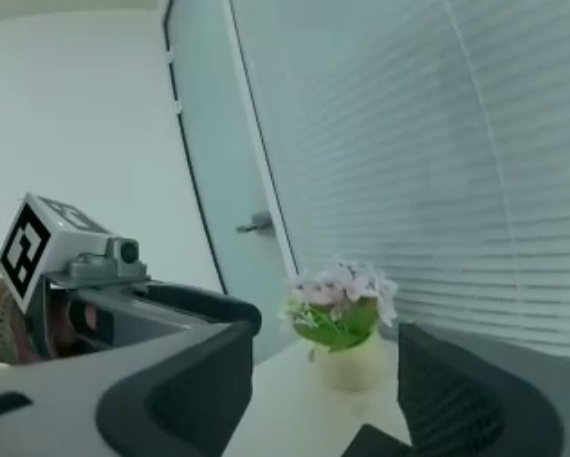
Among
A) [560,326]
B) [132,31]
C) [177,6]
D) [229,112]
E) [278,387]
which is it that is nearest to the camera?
[560,326]

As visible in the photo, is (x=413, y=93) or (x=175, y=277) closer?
(x=413, y=93)

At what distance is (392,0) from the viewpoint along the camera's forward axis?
31.2 centimetres

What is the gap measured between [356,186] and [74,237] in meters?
0.447

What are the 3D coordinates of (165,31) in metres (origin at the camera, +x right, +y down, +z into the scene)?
(-0.807, -1.216, 1.423)

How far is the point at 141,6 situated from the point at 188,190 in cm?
128.4

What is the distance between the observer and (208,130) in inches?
43.93

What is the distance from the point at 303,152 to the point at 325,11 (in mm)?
304

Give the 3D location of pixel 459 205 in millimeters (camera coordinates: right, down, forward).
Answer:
(253, -29, 350)

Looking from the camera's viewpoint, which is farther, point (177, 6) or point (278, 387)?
point (177, 6)

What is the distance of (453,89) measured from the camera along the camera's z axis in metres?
0.297

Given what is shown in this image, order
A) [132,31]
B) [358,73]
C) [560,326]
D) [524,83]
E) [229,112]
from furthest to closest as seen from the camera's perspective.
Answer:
[132,31]
[229,112]
[358,73]
[560,326]
[524,83]

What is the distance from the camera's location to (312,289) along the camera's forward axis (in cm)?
45.8

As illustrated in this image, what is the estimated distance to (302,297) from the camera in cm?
45.4

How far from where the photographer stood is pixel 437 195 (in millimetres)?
375

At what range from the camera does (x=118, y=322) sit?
14.9 cm

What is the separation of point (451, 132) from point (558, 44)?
0.587ft

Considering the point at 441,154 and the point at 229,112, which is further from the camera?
the point at 229,112

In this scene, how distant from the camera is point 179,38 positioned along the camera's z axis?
121.1 centimetres

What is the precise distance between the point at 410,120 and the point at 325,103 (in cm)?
19.5

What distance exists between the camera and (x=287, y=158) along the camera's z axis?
0.661 meters

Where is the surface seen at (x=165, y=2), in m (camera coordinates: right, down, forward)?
(-0.755, -1.285, 1.237)

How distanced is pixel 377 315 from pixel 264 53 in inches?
25.58
